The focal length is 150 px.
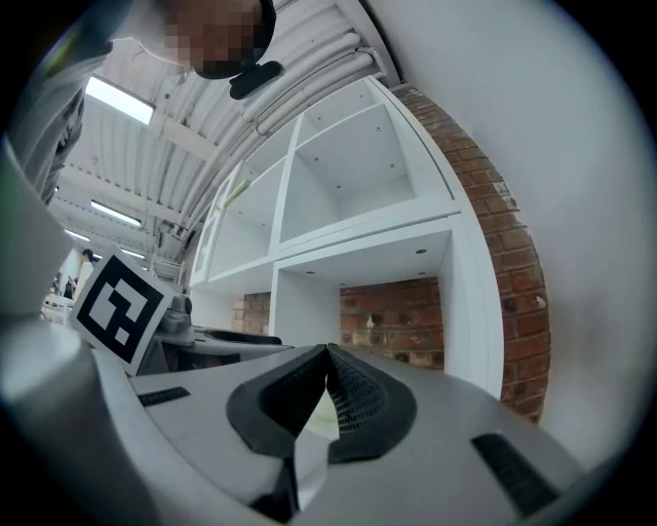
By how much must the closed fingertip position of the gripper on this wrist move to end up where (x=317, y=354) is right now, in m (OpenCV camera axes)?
(0.000, 0.003, -0.019)

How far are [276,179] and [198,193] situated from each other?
75.80 inches

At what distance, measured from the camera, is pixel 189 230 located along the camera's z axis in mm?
2173

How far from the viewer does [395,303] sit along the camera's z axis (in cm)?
42.9

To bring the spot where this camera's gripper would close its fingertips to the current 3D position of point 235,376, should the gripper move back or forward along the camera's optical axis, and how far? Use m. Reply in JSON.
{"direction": "back", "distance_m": 0.054}

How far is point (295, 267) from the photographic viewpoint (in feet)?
0.851

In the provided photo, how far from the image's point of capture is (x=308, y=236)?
244 mm

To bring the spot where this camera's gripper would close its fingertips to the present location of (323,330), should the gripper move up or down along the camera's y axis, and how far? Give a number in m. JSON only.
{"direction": "down", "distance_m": 0.102}

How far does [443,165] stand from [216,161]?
1.849 meters

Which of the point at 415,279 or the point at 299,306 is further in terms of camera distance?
the point at 415,279

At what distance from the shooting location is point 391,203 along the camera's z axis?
17.23 inches

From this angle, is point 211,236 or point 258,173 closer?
point 211,236

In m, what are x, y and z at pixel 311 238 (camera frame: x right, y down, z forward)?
(-0.027, -0.039, 0.239)

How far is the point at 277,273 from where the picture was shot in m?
0.263

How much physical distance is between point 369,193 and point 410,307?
38.6 cm

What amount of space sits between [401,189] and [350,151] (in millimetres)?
194

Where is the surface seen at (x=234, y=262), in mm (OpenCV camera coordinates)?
(-389, -7, 584)

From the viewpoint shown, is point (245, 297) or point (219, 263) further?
point (245, 297)

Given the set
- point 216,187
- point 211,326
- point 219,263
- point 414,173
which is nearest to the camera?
point 414,173

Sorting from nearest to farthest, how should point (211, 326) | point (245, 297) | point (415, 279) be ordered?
point (415, 279) → point (211, 326) → point (245, 297)

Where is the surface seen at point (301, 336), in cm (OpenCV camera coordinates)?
(-5.3, 13.9, 28.0)

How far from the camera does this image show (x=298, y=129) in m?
0.416

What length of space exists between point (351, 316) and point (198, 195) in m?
2.320

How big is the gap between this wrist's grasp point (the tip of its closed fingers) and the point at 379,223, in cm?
14.5

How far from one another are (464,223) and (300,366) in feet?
0.624

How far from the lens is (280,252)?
273 millimetres

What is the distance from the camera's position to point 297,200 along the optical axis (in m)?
0.347
